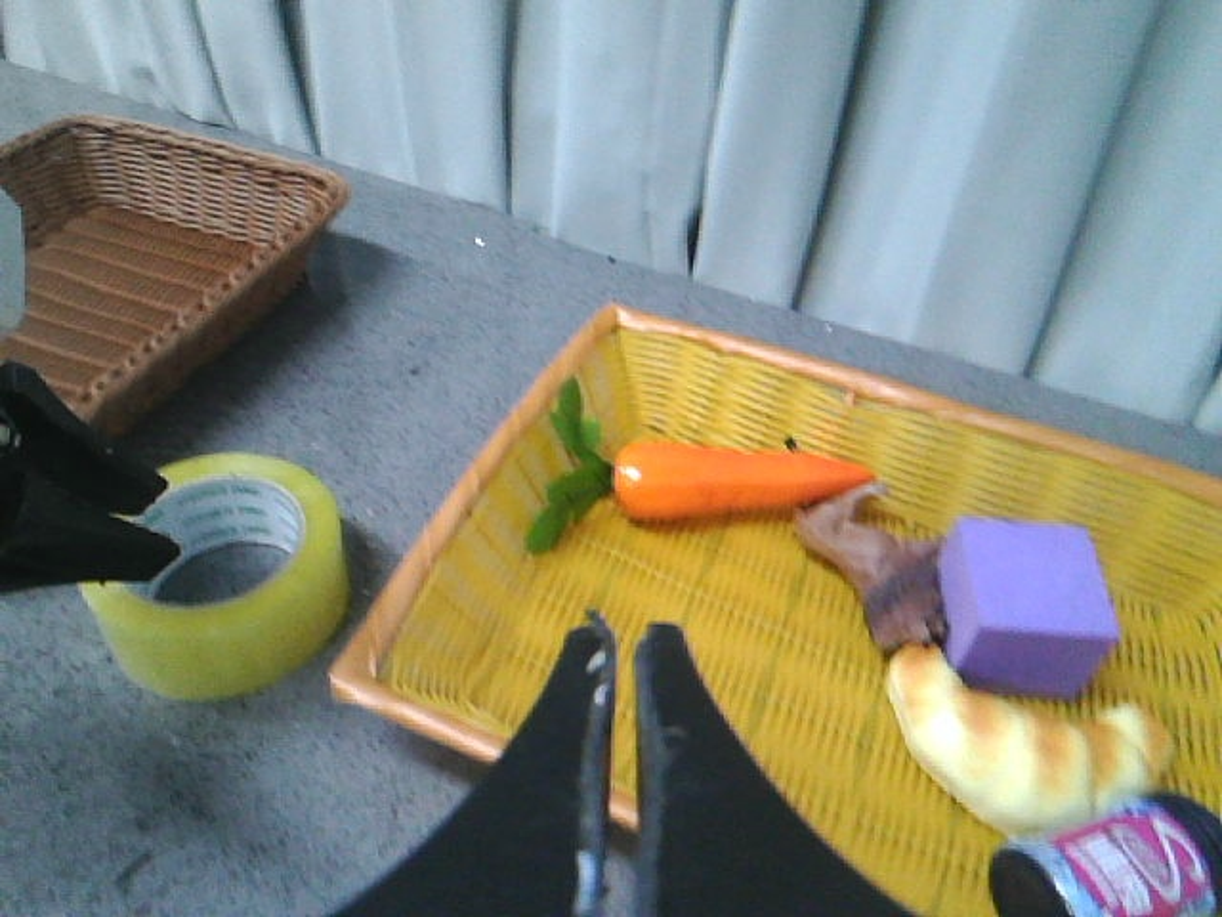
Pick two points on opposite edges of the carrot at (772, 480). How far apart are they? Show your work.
Real size ≈ 13.6 cm
Endpoints: (613, 480), (869, 480)
Size in pixels = 869 − 613 = 256 px
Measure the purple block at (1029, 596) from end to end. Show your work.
Real size ≈ 7.6 cm
Endpoints: (1029, 522), (1029, 692)
Size in pixels = 692 − 522 = 170 px
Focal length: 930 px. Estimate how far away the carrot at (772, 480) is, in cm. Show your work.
Depth = focal length × real size / size in pixels = 930 × 13.6 / 256 = 49.4 cm
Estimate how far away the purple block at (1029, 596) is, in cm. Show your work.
Depth = focal length × real size / size in pixels = 930 × 7.6 / 170 = 41.6 cm
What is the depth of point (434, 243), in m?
0.693
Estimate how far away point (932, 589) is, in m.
0.446
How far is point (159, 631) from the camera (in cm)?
39.4
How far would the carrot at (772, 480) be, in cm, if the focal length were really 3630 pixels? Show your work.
Depth = focal length × real size / size in pixels = 3630 × 13.6 / 256 = 192.8 cm
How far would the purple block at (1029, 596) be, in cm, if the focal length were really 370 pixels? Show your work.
Depth = focal length × real size / size in pixels = 370 × 7.6 / 170 = 16.5 cm
